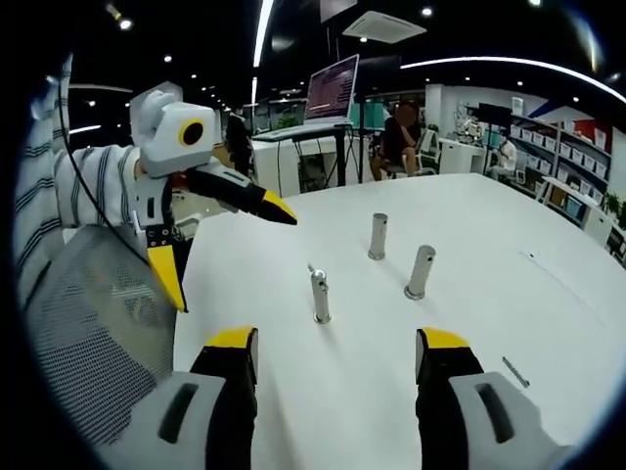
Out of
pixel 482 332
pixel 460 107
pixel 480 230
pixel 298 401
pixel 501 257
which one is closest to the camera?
pixel 298 401

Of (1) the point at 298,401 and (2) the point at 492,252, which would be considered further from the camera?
(2) the point at 492,252

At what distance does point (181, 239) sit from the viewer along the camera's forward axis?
727 mm

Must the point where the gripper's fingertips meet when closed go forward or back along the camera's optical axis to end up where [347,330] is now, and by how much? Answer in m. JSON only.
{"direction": "forward", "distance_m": 0.072}

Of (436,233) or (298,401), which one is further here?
(436,233)

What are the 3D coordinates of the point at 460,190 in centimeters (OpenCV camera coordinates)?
(43.6, -16.0, 55.9)

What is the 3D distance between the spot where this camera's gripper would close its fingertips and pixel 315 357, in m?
0.068

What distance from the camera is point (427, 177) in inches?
26.32

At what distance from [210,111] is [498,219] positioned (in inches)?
23.41

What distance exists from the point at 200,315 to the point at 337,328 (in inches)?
6.64

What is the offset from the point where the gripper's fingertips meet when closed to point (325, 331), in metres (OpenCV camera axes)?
(-0.005, 0.031, 0.072)

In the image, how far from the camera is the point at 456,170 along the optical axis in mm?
2689

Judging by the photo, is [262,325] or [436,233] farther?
[436,233]

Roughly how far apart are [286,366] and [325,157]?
222.6cm

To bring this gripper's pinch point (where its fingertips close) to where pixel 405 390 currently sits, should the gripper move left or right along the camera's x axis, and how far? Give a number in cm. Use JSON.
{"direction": "right", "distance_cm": 6.4}

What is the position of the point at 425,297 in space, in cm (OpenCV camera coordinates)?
(12.1, 6.9, 22.4)

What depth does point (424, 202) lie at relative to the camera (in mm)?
469

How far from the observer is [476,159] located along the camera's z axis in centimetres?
270.3

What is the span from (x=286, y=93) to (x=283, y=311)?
5.974 metres

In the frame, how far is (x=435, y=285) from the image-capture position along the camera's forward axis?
238 mm

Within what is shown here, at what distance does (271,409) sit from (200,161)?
9.61 inches

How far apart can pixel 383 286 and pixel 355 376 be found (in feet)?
0.400

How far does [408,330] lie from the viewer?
18.9 cm

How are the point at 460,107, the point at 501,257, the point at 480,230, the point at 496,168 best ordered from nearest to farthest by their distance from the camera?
the point at 501,257 → the point at 480,230 → the point at 496,168 → the point at 460,107

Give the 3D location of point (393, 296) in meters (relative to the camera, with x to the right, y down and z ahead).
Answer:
(0.081, 0.067, 0.232)

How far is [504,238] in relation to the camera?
1.038ft

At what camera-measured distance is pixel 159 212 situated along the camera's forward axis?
0.124m
